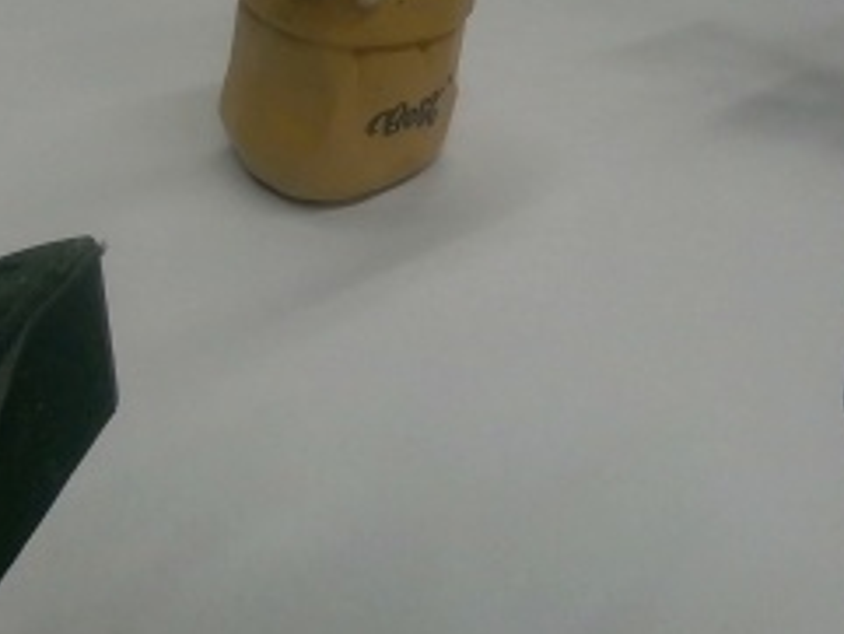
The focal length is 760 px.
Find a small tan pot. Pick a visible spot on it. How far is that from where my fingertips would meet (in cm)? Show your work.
Where the fingertips would meet: at (472, 279), depth ≈ 11.4 cm
Small tan pot: at (341, 71), depth ≈ 23.0 cm
Ahead = object depth - fingertip depth = 23.0 - 11.4 = 11.6 cm
Right of the fingertips ≈ -3.0 cm
Down from the fingertips ≈ -5.5 cm
Distance = √(ahead² + right² + down²) = √(11.6² + (-3.0)² + (-5.5)²) = 13.2 cm
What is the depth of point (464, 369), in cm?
21.3
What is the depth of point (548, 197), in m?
0.283
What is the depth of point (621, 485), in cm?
19.0
